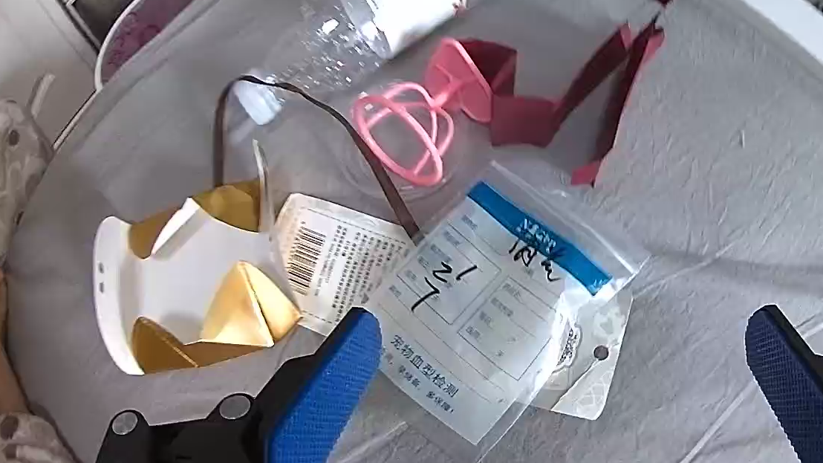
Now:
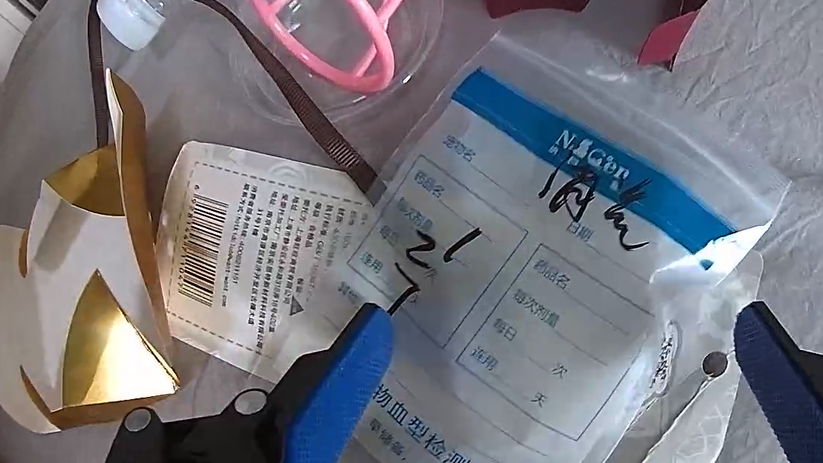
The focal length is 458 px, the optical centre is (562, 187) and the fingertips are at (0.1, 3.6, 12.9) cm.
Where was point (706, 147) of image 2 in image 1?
[602, 235]
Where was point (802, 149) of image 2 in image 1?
[672, 237]
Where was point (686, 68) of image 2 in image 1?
[602, 186]
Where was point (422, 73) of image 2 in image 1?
[452, 177]
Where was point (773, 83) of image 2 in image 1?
[659, 196]
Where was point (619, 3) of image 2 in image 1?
[569, 143]
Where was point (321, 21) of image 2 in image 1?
[390, 134]
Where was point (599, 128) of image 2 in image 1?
[544, 219]
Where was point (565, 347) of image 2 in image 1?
[515, 328]
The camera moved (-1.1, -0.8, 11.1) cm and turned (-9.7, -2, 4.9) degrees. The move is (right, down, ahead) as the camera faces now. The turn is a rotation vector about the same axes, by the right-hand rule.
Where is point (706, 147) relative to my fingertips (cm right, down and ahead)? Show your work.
In image 1: (602, 235)
Lens distortion: small
Corrected for the turn = (602, 235) rotated by (9.7, 2, -4.9) degrees = (619, 153)
Shift in x = 619 - 706 = -87 px
Pixels from centre = 619 - 562 = 57 px
Depth = (focal length * move right - pixels from centre * move ahead) / shift = (458 * (-1.1) - 57 * 11.1) / (-87) = (-503.8 - 632.7) / (-87) = -1136.5 / (-87) = 13.1 cm
Right of the camera: about 4.3 cm
Down from the camera: about -1.2 cm
From the fingertips = (right, down, depth) - fingertips = (4.3, -1.2, 13.1) - (0.1, 3.6, 12.9) = (4.2, -4.8, 0.2) cm
If I closed now, would that point be between the fingertips? no
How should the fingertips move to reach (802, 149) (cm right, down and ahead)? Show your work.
In image 1: (672, 237)
Lens distortion: too large to triangulate
Depth: about 14.2 cm
Right of the camera: about 8.3 cm
Down from the camera: about -1.3 cm
From the fingertips = (right, down, depth) - fingertips = (8.3, -1.3, 14.2) - (0.1, 3.6, 12.9) = (8.2, -4.9, 1.3) cm
If I closed now, would that point be between the fingertips? no
